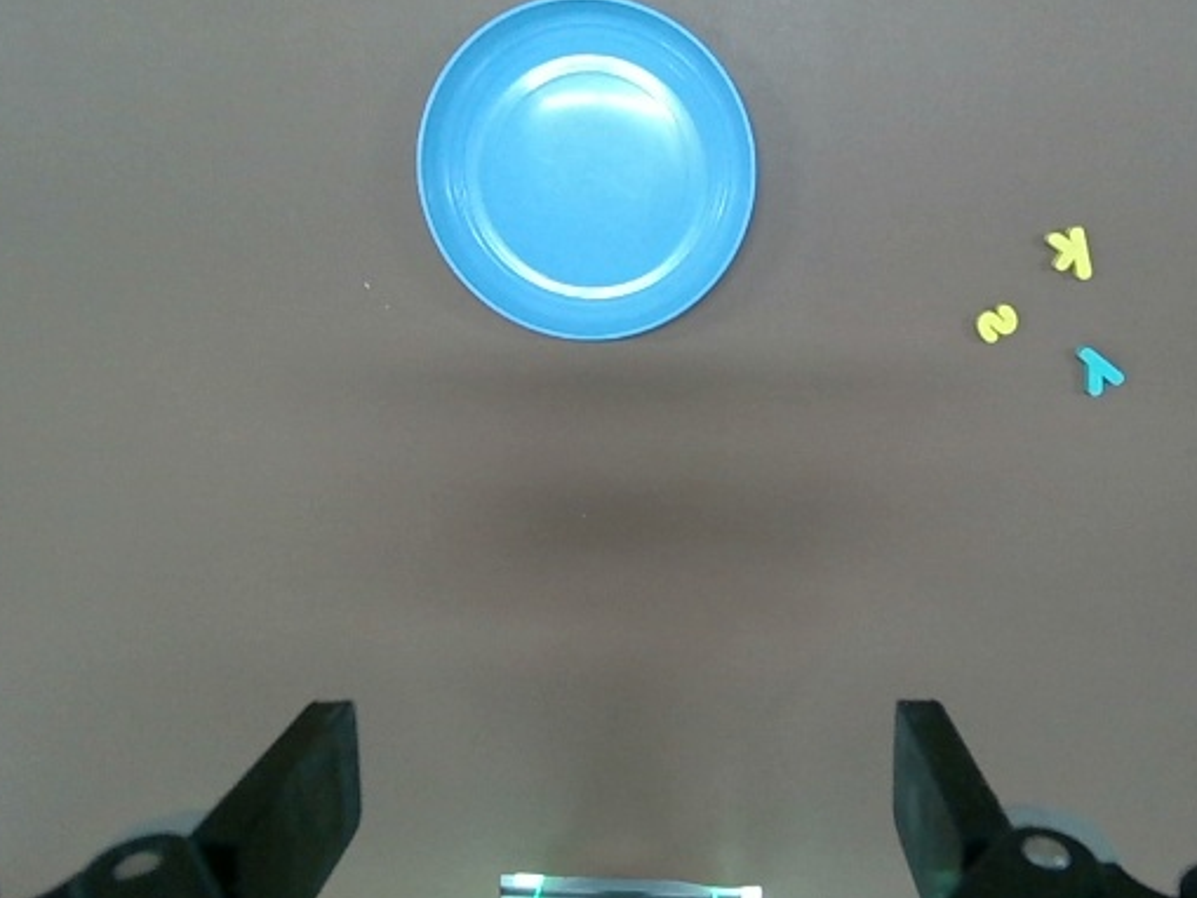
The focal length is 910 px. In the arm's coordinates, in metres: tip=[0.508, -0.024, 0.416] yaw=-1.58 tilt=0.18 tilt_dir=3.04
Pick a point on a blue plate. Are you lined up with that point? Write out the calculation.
Blue plate: at (589, 165)
Spot straight below the gripper: (679, 305)
Error right in the picture ≈ -0.054 m
Error up in the picture ≈ 0.084 m
Picture right, in the arm's axes = (cos(yaw), sin(yaw)) = (cos(-1.58), sin(-1.58)) = (-0.009, -1.000)
Picture up, in the arm's axes = (-sin(yaw), cos(yaw)) = (1.000, -0.009)
Move = error right × picture right + error up × picture up = -0.054 × (-0.009, -1.000) + 0.084 × (1.000, -0.009) = (0.084, 0.053) m
Goal = tip + move = (0.508, -0.024) + (0.084, 0.053) = (0.592, 0.029) m
Length of the move = √(0.084² + 0.053²) = 0.099 m
Lined up (within 0.02 m)? 0.099 ≥ 0.02, so no
